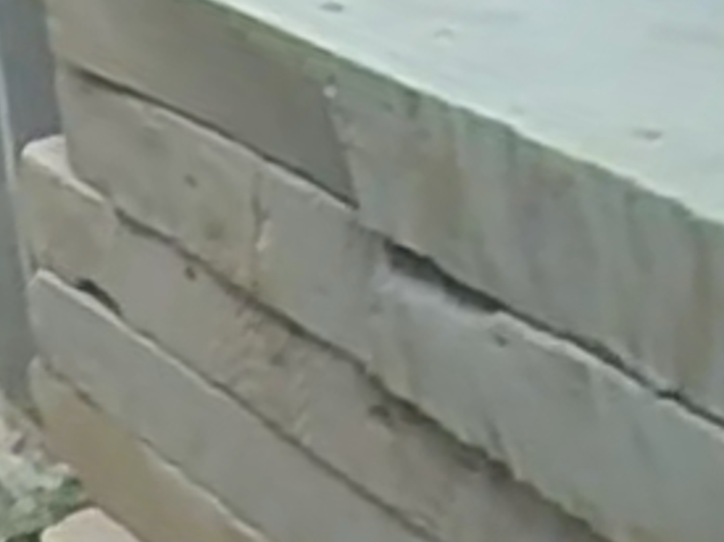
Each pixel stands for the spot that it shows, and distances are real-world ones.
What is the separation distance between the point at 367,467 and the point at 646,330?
0.854 ft

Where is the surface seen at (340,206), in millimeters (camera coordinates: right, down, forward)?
(-9, -27, 781)

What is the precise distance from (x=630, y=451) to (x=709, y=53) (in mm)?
165

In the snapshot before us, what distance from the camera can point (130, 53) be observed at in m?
0.899

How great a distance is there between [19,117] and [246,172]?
788 mm

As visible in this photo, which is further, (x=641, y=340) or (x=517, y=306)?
(x=517, y=306)

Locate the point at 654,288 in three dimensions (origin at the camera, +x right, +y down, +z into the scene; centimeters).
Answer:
(9.8, 0.6, 61.1)

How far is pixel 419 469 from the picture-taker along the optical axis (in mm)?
814

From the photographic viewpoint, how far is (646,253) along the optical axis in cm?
61.4

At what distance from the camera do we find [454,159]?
68.3 cm

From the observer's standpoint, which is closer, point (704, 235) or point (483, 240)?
point (704, 235)

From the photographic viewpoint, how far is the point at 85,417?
43.77 inches

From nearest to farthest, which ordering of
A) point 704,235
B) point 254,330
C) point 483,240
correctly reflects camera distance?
point 704,235, point 483,240, point 254,330

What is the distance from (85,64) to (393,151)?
0.276m

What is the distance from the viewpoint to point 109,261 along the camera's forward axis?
101.6 centimetres

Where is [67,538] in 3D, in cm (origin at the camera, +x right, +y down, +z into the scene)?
(-17.7, 16.1, 110.5)

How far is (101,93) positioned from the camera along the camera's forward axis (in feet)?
3.102

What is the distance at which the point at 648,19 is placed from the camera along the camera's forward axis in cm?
74.7

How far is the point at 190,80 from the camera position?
2.820 ft

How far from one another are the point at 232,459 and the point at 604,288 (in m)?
0.361

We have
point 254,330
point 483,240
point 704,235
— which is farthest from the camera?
point 254,330

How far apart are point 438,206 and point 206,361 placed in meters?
0.275
